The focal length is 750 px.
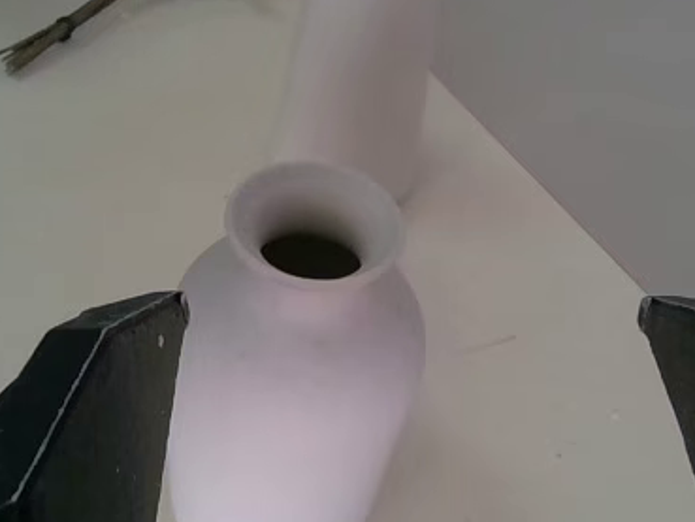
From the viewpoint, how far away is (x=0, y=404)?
0.067 m

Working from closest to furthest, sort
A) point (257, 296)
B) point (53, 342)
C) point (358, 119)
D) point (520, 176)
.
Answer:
point (53, 342)
point (257, 296)
point (358, 119)
point (520, 176)

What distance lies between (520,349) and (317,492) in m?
0.179

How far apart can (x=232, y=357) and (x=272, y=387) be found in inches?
0.55

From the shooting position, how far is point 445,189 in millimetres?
438

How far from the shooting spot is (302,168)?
0.662 ft

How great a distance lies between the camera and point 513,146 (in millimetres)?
484

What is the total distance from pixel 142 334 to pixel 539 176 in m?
0.412

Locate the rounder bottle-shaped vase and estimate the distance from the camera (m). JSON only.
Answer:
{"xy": [294, 394], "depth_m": 0.185}

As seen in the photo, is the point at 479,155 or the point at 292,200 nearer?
the point at 292,200

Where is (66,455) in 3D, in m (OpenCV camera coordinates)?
(-0.025, 0.017, 0.066)

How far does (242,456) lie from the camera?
0.662 ft

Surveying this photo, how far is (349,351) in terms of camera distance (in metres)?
0.183

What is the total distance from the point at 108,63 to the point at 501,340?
29.7 cm

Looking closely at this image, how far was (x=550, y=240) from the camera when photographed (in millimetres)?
424

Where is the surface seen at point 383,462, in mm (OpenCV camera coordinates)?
(11, 60, 222)

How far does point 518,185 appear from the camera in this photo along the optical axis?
1.493 ft

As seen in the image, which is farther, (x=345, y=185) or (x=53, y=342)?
(x=345, y=185)
